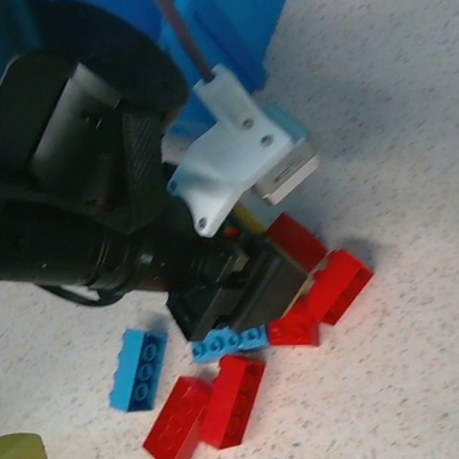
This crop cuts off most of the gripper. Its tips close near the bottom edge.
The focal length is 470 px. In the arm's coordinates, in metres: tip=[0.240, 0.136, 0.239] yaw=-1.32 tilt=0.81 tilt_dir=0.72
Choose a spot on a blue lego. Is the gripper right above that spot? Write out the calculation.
Blue lego: at (137, 377)
Going straight down, the gripper lands at: (433, 414)
Gap right in the image ≈ -0.220 m
Gap up in the image ≈ 0.027 m
Image right, in the arm's axes = (cos(yaw), sin(yaw)) = (cos(-1.32), sin(-1.32)) = (0.248, -0.969)
Image up, in the arm's axes = (-sin(yaw), cos(yaw)) = (0.969, 0.248)
Move = gap right × image right + gap up × image up = -0.220 × (0.248, -0.969) + 0.027 × (0.969, 0.248) = (-0.028, 0.220) m
New position = tip + move = (0.240, 0.136) + (-0.028, 0.220) = (0.212, 0.356) m
Length of the move = √((-0.028)² + 0.220²) = 0.222 m
Lined up (within 0.02 m)? 0.222 ≥ 0.02, so no
